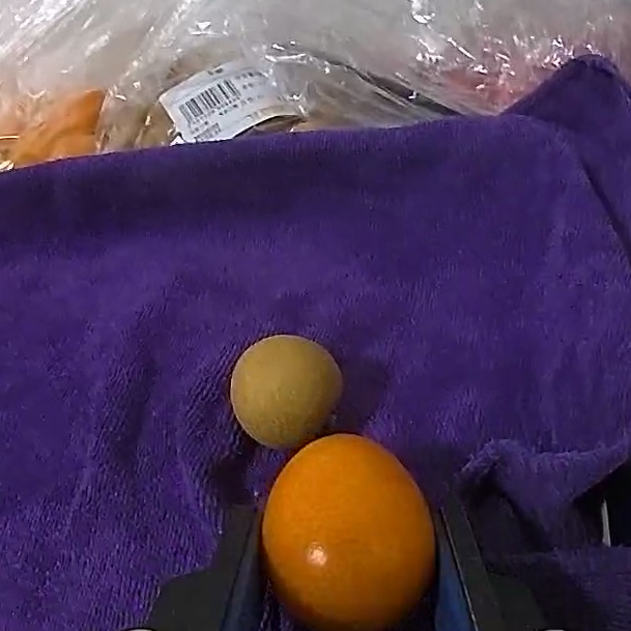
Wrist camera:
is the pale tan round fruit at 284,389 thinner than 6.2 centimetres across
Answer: yes
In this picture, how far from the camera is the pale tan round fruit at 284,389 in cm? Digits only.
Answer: 14.5
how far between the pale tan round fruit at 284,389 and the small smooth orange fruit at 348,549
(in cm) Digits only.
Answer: 5.1
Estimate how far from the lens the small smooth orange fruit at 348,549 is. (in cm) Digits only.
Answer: 10.2
